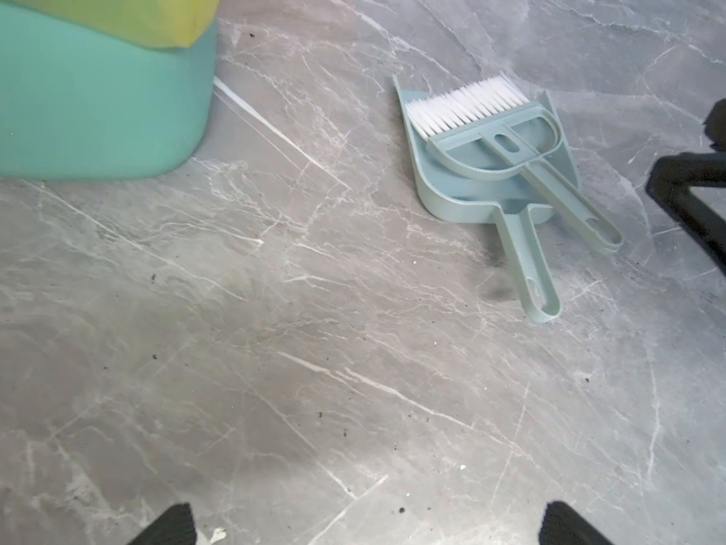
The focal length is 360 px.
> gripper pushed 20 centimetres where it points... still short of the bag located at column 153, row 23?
Nope
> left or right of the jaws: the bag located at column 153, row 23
Left
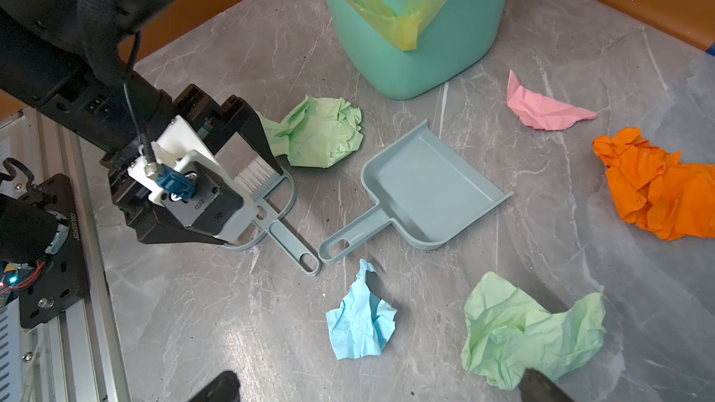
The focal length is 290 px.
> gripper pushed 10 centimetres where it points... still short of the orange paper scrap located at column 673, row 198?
Yep
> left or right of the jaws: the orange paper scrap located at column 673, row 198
Right
